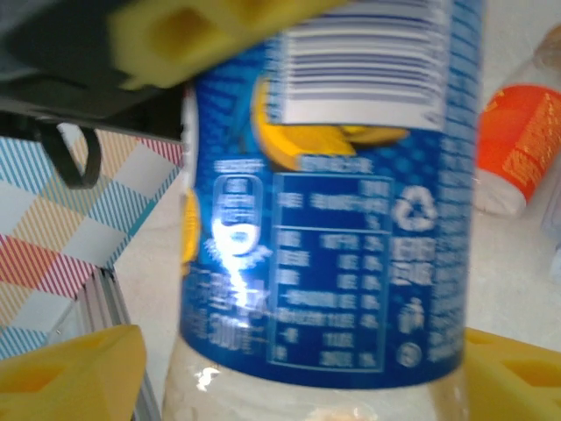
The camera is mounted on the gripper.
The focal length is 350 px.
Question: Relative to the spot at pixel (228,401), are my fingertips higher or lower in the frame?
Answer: higher

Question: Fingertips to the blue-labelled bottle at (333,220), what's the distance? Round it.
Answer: about 5 centimeters

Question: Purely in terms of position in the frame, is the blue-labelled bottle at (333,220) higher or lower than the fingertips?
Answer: higher

